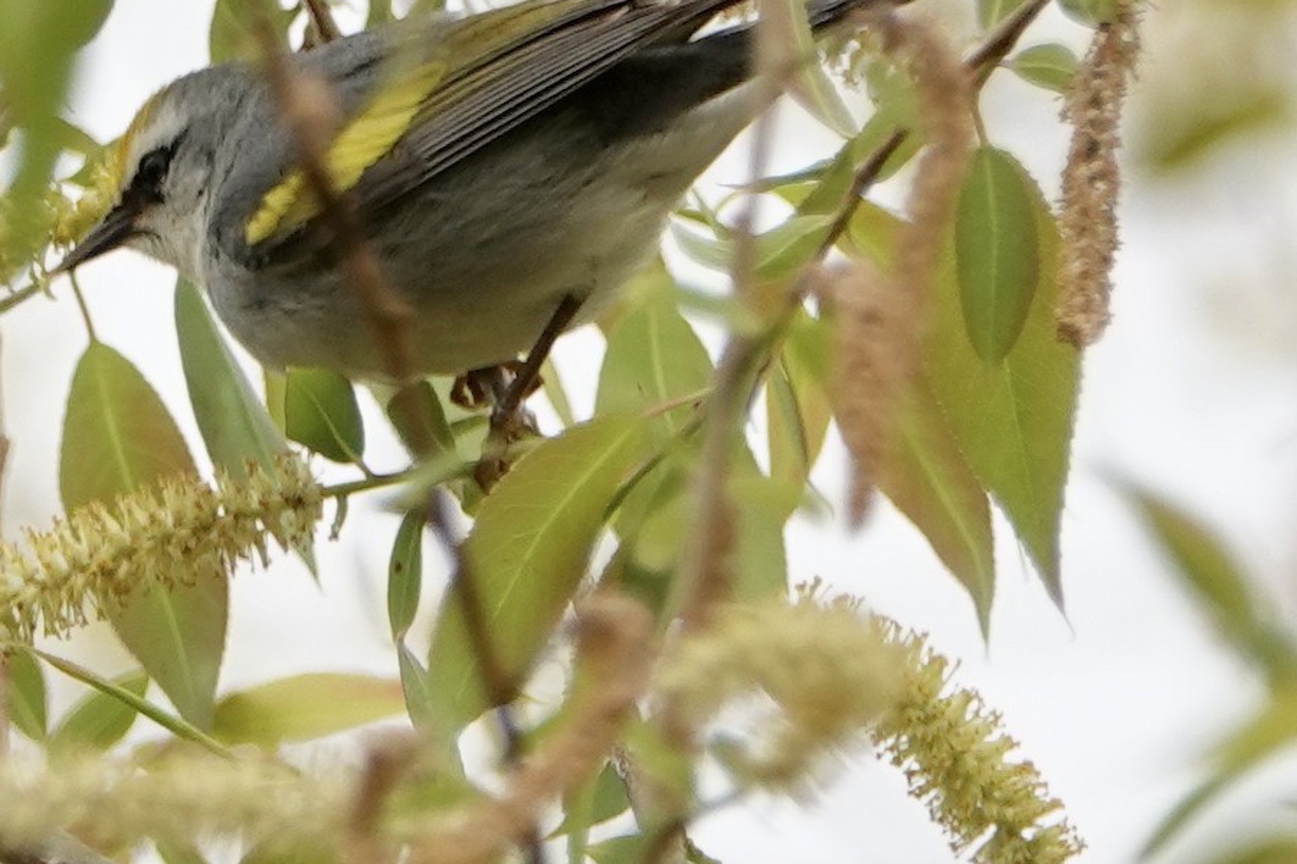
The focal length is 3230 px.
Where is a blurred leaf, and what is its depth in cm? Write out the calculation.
Location: (1011, 398)
Edge pixels: (1004, 163), (1055, 599)
Size in the image = sqrt((1055 - 1004)^2 + (599 - 163)^2) = 439 px
Physical size ≈ 6.1 cm
Distance = focal length * physical size / size in the image = 3230 * 6.1 / 439 = 44.9 cm
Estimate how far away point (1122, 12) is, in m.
0.43
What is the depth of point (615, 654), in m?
0.31
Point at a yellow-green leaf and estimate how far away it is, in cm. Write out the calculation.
Location: (529, 560)
Edge pixels: (442, 716), (605, 419)
Size in the image = sqrt((605 - 442)^2 + (716 - 419)^2) = 339 px
Physical size ≈ 4.6 cm
Distance = focal length * physical size / size in the image = 3230 * 4.6 / 339 = 43.8 cm
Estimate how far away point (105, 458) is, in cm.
53.1
